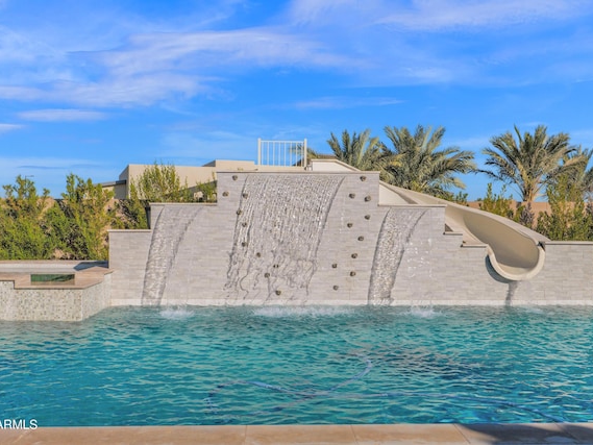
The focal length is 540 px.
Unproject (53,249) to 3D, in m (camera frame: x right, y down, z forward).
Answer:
(-7.98, 0.89, 17.87)

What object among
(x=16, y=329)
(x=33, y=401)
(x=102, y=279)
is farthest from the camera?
(x=102, y=279)

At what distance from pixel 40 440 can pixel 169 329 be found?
6001 mm

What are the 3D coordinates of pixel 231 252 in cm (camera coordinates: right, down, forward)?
(-163, 76, 1373)

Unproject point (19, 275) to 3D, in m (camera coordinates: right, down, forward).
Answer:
(-6.12, 1.17, 12.00)

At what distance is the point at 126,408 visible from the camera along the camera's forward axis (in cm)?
615

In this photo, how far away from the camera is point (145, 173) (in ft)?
68.9

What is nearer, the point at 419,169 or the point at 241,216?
the point at 241,216

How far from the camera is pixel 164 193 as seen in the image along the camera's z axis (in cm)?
2012

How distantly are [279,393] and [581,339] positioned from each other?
624 centimetres

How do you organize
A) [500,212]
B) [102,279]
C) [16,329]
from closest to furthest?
[16,329] → [102,279] → [500,212]

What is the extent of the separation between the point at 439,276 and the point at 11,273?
10.4 metres

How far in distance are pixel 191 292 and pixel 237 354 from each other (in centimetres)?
528

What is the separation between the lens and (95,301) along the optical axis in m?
12.4

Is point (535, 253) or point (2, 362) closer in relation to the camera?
point (2, 362)

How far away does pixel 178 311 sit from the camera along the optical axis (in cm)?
1277

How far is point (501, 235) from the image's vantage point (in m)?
14.3

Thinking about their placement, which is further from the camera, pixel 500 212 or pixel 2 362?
pixel 500 212

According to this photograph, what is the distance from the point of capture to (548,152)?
25.8 metres

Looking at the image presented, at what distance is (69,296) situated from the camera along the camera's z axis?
37.7 ft

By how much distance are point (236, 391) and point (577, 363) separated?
5.23 m

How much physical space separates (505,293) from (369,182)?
171 inches

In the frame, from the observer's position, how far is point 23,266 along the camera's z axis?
16.0 metres
